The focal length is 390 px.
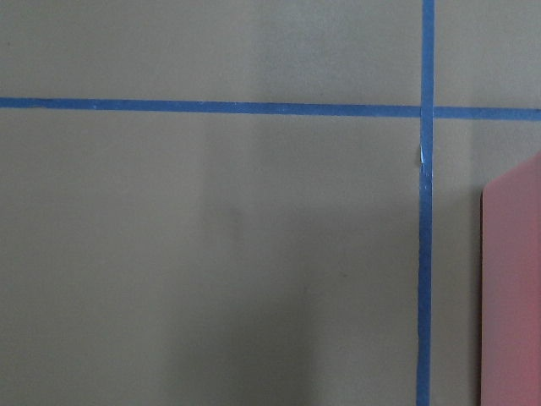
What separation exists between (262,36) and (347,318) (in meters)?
0.250

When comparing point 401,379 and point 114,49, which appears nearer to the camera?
point 401,379

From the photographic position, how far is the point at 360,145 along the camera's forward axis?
32.5 centimetres

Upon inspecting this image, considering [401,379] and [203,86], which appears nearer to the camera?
[401,379]

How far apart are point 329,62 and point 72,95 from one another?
232 millimetres

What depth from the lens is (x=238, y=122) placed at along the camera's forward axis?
0.337 meters

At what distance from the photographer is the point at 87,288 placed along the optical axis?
32.8 centimetres

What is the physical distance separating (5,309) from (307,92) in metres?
0.318

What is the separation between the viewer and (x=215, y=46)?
0.347m

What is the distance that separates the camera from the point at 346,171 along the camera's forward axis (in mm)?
324

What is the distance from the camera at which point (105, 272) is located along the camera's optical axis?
32.9cm

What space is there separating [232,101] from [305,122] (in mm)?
67

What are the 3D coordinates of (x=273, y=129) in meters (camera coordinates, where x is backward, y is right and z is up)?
(-0.334, 0.002, 0.061)

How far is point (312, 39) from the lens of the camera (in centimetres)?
34.0

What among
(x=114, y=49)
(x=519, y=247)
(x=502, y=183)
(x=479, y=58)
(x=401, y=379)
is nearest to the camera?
(x=519, y=247)

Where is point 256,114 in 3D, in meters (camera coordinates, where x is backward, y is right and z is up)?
(-0.337, -0.013, 0.075)

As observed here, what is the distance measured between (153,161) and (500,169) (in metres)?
0.288

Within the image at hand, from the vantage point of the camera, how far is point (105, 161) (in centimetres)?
34.3

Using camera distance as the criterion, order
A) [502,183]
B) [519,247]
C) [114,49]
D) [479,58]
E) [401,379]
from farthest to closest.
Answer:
[114,49], [479,58], [401,379], [502,183], [519,247]

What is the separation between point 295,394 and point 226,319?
8.0 cm

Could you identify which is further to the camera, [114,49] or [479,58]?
[114,49]

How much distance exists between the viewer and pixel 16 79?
361 mm

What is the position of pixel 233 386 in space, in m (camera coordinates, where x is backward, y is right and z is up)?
(-0.311, -0.030, -0.147)
